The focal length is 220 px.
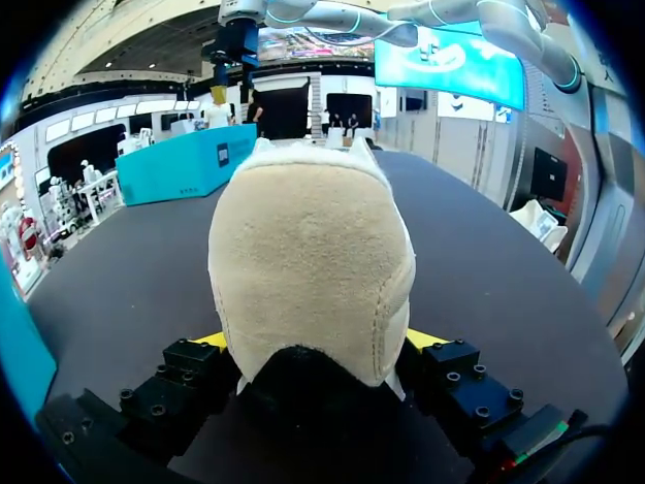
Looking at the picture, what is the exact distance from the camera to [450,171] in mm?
3794

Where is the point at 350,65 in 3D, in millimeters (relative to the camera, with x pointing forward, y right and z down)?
(5165, 867, -5552)

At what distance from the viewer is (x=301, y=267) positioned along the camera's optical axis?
6.2 centimetres

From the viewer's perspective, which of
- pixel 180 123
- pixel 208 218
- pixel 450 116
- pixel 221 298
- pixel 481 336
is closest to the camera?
pixel 221 298

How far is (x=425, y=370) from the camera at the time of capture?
0.215ft

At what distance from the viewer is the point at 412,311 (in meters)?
0.155

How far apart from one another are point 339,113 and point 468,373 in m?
7.491

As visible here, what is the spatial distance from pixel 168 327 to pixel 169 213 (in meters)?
0.293

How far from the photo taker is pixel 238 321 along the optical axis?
0.065 metres

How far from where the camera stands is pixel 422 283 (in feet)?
0.599

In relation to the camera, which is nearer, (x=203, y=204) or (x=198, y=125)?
(x=203, y=204)

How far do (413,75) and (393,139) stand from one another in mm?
5652

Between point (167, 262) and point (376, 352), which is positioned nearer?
point (376, 352)

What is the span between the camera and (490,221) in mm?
302

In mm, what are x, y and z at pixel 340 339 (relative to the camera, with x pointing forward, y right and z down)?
(63, 5, 30)

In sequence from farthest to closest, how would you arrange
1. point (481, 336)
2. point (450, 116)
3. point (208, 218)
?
point (450, 116) → point (208, 218) → point (481, 336)

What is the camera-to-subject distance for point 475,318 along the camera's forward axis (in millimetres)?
141

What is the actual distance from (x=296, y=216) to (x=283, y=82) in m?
7.697

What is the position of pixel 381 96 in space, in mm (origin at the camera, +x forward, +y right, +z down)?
(5684, 1871, -4666)

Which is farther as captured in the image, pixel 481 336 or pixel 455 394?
pixel 481 336

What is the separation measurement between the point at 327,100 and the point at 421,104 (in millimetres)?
2991

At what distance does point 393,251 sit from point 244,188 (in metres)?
0.049

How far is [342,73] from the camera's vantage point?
5.355 m
